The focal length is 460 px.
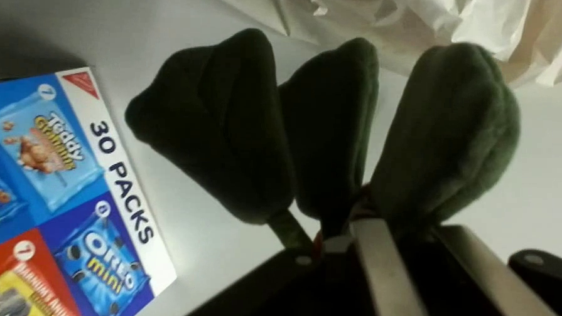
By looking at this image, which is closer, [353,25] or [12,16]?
[353,25]

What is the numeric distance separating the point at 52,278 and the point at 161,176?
13.8cm

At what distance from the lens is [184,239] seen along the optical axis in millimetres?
491

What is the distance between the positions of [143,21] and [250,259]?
9.72 inches

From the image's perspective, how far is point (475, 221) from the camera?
346 millimetres

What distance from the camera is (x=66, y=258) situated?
406mm

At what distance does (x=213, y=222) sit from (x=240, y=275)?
0.061m

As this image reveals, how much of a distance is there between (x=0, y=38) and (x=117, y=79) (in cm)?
17.1

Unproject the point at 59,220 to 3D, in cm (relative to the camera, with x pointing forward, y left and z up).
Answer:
(41.0, 19.2, -5.4)

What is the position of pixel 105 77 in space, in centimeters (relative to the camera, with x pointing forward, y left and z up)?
(47.6, 17.6, 8.1)

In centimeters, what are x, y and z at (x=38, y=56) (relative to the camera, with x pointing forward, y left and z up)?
(51.2, 26.1, 10.9)

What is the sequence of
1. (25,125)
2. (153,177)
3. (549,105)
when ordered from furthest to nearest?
(153,177) → (25,125) → (549,105)

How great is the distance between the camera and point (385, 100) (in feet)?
1.127

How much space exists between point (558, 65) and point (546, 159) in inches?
3.10

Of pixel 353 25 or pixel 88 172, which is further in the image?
pixel 88 172

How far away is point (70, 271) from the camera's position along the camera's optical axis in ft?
1.332

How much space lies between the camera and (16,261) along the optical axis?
1.220 ft

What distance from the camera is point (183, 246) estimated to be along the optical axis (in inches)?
19.47

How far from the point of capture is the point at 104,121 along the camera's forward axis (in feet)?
1.570

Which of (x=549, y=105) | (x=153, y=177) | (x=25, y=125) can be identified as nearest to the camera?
(x=549, y=105)

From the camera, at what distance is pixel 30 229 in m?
0.387

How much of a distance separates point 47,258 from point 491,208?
1.177ft

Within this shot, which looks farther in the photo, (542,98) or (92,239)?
(92,239)
